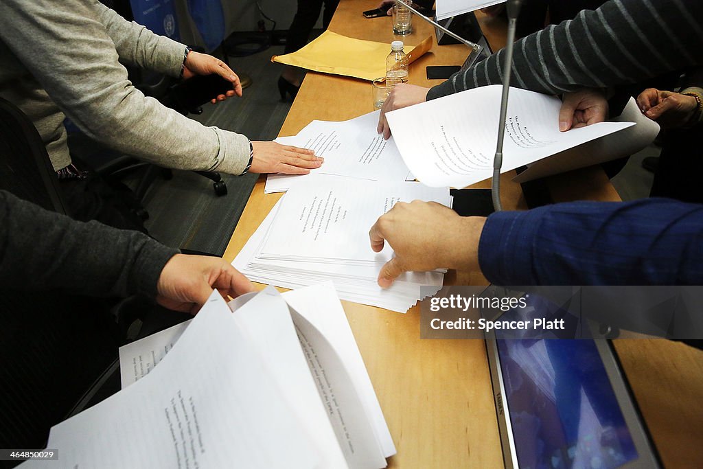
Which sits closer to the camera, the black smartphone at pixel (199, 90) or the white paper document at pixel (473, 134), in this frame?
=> the white paper document
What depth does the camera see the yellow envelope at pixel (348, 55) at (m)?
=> approx. 1.019 metres
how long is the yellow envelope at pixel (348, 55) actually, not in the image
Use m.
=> approx. 0.313 metres
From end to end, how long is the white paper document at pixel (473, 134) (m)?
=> approx. 0.293 metres
